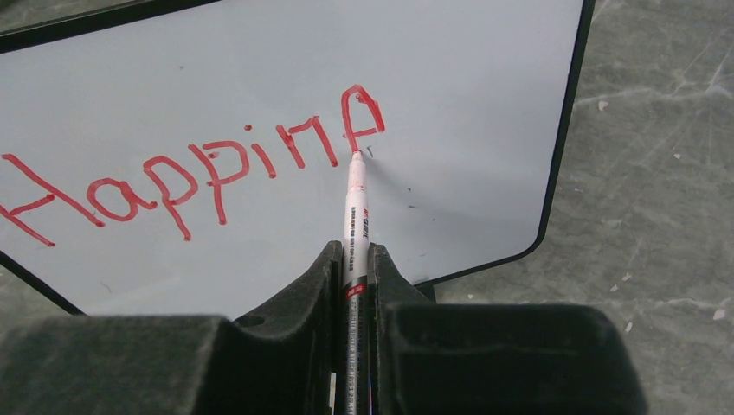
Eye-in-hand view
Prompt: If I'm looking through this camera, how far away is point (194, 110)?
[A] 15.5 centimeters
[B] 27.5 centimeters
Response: A

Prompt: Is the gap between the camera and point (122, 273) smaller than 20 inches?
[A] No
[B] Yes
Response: B

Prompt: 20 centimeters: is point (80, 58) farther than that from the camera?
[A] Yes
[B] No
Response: B

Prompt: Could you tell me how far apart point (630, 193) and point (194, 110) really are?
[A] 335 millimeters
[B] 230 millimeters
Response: A

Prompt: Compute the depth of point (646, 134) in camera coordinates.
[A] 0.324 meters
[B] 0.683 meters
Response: A

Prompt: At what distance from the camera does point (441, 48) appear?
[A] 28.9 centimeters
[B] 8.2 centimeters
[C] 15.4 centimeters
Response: C

